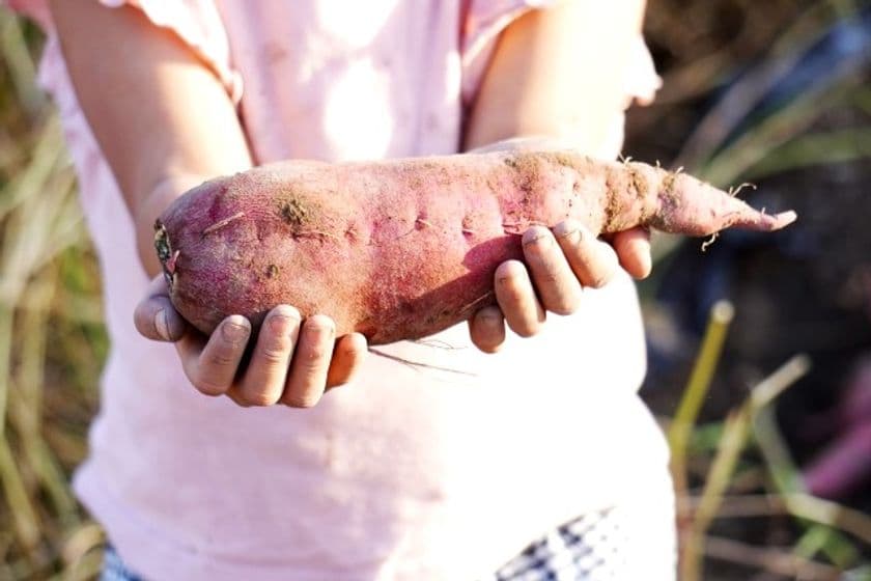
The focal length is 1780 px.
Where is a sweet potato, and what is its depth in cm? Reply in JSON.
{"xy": [404, 234], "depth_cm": 63.4}
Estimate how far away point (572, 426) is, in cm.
67.7
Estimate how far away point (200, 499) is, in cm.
69.6
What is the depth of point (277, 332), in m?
0.58
